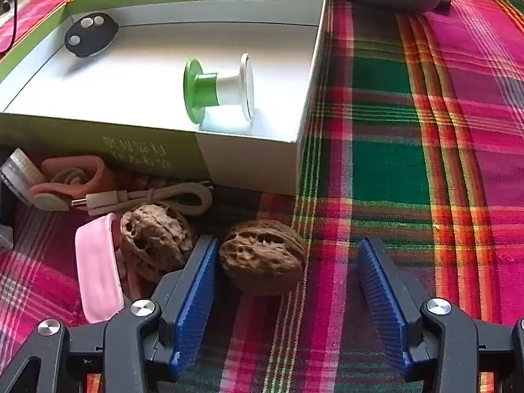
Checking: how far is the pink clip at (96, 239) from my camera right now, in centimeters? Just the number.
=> 10.5
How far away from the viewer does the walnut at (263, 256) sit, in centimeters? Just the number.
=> 10.2
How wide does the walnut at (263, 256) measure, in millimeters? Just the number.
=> 28
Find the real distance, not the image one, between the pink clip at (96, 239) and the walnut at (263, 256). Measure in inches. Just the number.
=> 2.5
